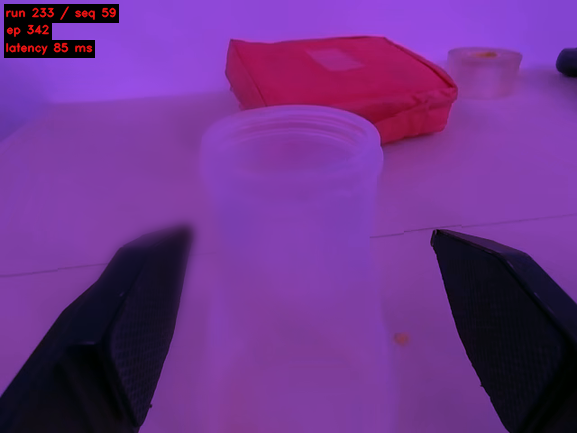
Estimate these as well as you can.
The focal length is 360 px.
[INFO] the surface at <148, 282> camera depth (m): 0.069
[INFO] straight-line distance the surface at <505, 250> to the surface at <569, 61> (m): 0.673
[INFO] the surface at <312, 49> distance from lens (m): 0.496
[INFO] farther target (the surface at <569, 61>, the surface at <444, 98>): surface at <569, 61>
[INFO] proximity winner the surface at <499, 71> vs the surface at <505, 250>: surface at <505, 250>
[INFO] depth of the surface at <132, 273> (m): 0.066
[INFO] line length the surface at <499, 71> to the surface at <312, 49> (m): 0.270
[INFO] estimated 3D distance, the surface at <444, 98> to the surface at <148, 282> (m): 0.396
